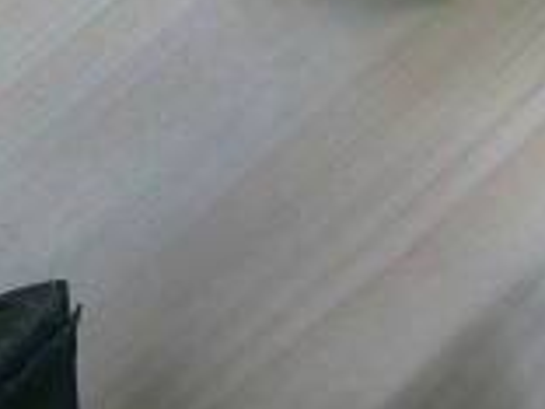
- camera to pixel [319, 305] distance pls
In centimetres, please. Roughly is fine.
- 12 cm
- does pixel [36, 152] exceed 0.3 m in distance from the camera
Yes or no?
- No
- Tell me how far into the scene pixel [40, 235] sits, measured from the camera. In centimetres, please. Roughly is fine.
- 12 cm
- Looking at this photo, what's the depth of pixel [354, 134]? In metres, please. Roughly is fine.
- 0.13 m
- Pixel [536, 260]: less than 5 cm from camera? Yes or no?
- No
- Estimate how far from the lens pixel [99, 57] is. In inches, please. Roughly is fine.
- 5 in
